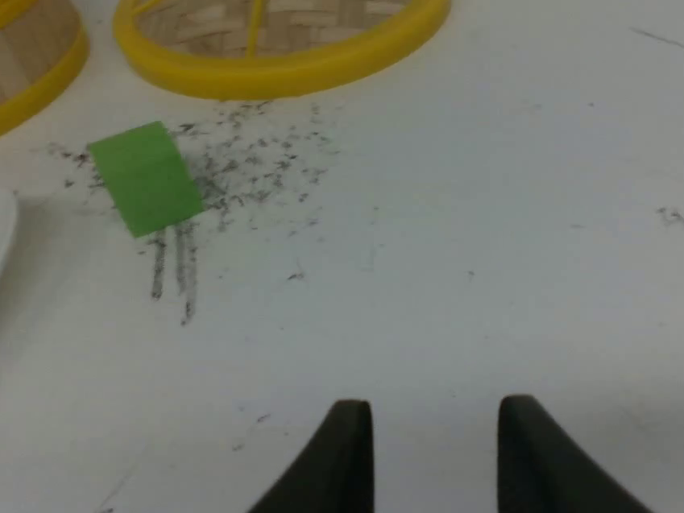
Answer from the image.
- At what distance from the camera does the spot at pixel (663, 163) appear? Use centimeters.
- 32.7 cm
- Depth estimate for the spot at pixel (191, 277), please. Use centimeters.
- 32.0 cm
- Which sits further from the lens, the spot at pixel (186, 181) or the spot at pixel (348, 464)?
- the spot at pixel (186, 181)
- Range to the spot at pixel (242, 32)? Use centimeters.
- 43.0 cm
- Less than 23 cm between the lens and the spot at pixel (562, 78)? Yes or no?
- no
